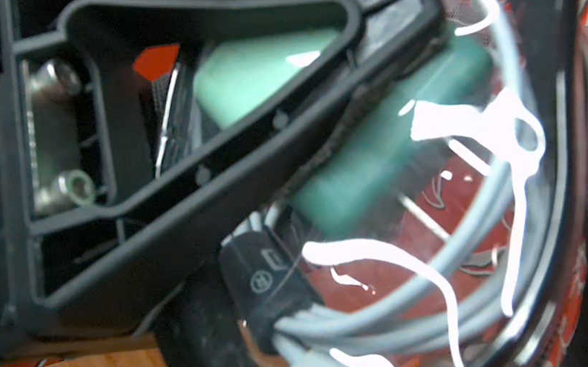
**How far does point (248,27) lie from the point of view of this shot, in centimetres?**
9.6 centimetres.

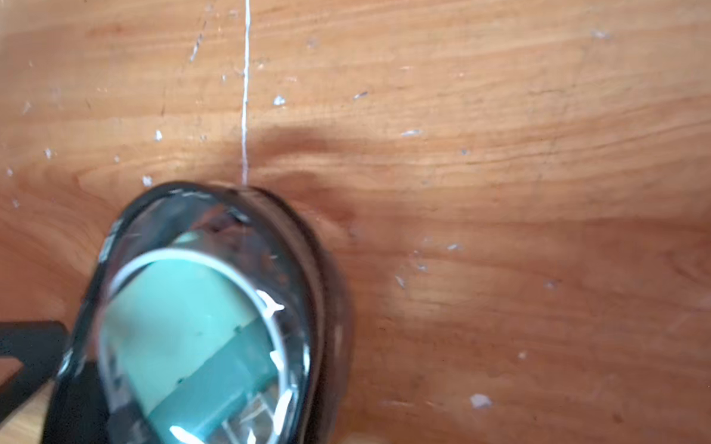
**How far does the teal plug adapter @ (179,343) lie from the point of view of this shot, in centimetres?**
10.9 centimetres.

